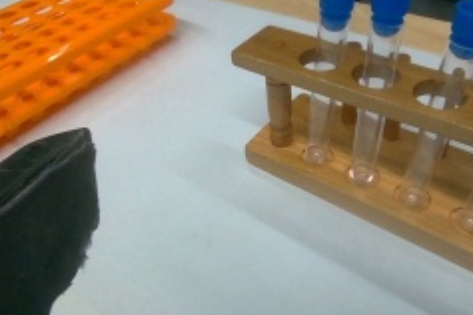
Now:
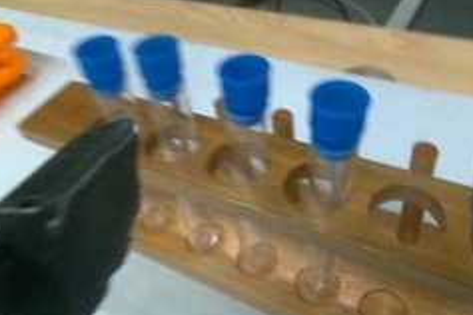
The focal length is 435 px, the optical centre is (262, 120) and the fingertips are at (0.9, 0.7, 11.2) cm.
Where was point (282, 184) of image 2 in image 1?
out of view
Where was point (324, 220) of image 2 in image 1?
out of view
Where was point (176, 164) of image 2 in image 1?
[384, 90]
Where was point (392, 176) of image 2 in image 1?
out of view
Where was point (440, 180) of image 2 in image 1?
out of view
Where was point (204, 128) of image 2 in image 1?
[403, 68]
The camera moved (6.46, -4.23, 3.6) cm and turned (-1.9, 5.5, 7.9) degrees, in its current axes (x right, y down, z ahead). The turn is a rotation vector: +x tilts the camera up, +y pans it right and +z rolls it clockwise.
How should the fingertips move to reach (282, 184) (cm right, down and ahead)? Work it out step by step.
Match in image 1: out of view, so can't triangulate
Depth ~ 14.9 cm
Right of the camera = (x - centre x) * depth / focal length = (282 - 262) * 14.9 / 435 = 0.7 cm
Down from the camera = (y - centre y) * depth / focal length = (184 - 120) * 14.9 / 435 = 2.2 cm
From the fingertips = (right, down, depth) - fingertips = (0.7, 2.2, 14.9) - (0.9, 0.7, 11.2) = (-0.2, 1.5, 3.7) cm
Is that point where the fingertips would close? no
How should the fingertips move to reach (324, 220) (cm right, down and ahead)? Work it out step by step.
Match in image 1: out of view, so can't triangulate
Depth ~ 13.7 cm
Right of the camera = (x - centre x) * depth / focal length = (324 - 262) * 13.7 / 435 = 2.0 cm
Down from the camera = (y - centre y) * depth / focal length = (220 - 120) * 13.7 / 435 = 3.1 cm
From the fingertips = (right, down, depth) - fingertips = (2.0, 3.1, 13.7) - (0.9, 0.7, 11.2) = (1.1, 2.4, 2.5) cm
Is that point where the fingertips would close? no
